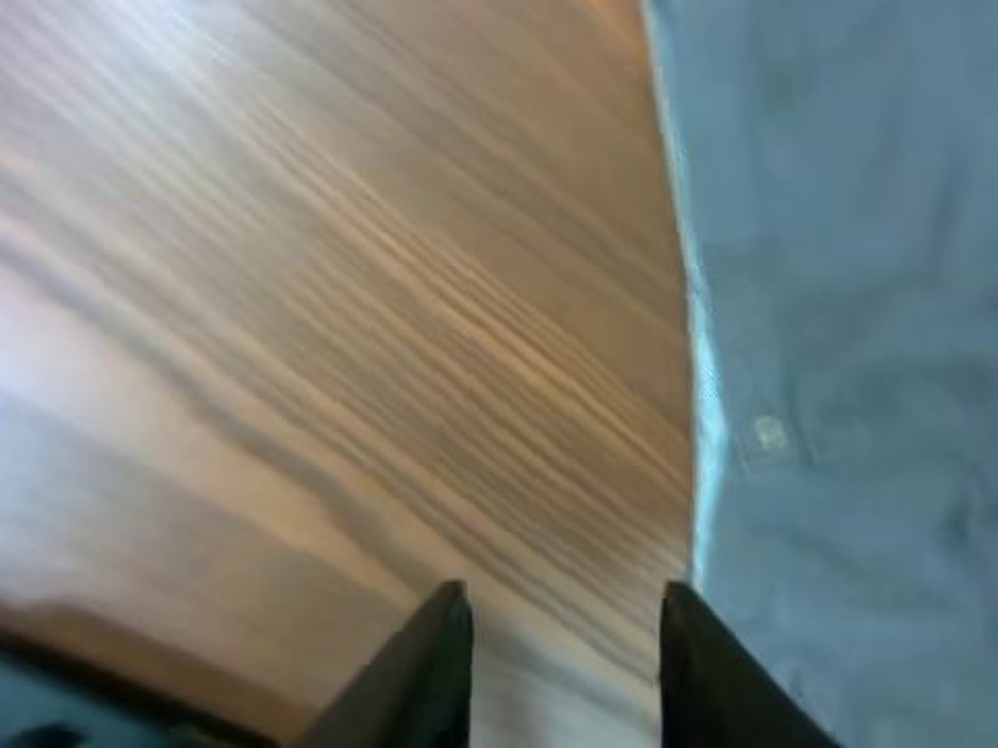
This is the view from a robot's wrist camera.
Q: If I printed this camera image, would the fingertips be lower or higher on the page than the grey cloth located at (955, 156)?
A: lower
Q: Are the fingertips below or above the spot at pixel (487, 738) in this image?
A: above
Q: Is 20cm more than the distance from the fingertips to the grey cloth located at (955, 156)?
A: no
